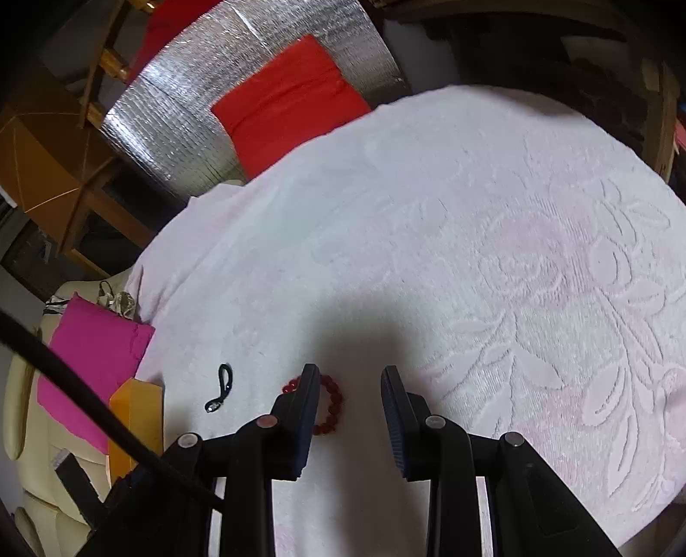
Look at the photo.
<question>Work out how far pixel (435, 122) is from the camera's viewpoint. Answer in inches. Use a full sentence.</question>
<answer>In camera coordinates, pixel (435, 122) has a depth of 15.1 in.</answer>
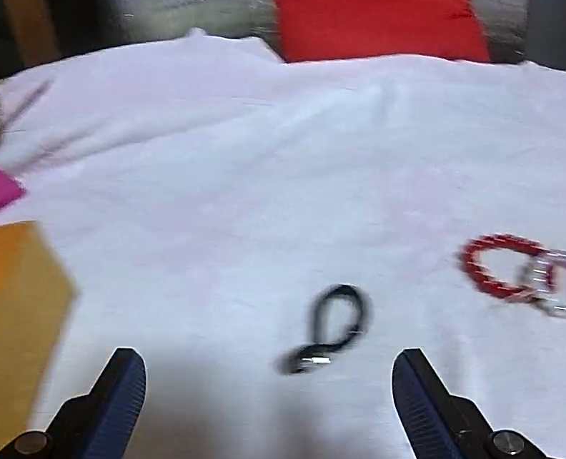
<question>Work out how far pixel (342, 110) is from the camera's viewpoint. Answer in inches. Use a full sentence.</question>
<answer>In camera coordinates, pixel (342, 110) has a depth of 19.4 in.</answer>
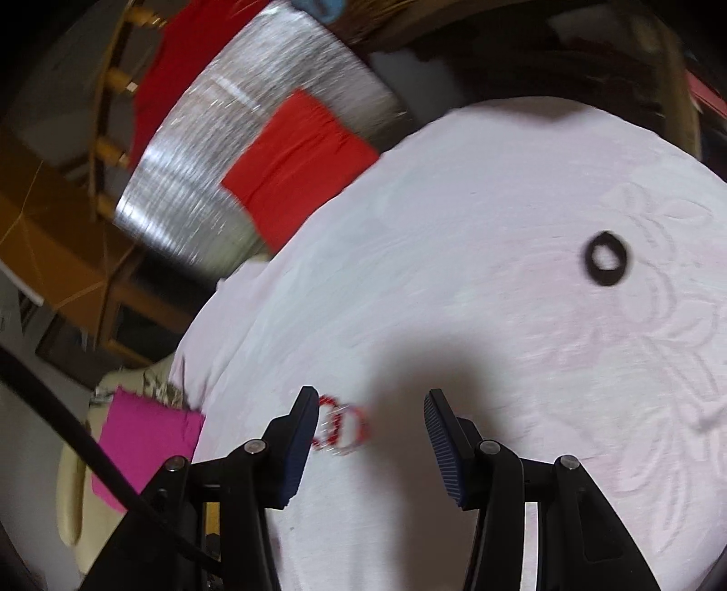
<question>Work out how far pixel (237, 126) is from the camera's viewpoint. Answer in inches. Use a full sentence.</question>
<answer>In camera coordinates, pixel (237, 126) has a depth of 26.2 in.</answer>
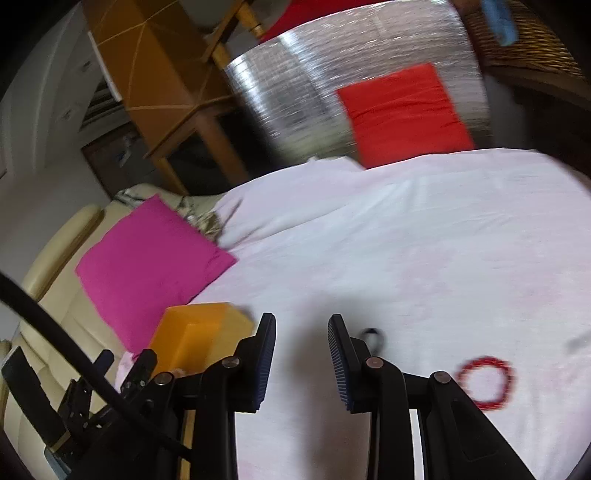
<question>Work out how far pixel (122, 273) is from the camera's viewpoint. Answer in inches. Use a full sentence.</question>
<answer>In camera coordinates, pixel (122, 273) has a depth of 17.7 in.</answer>
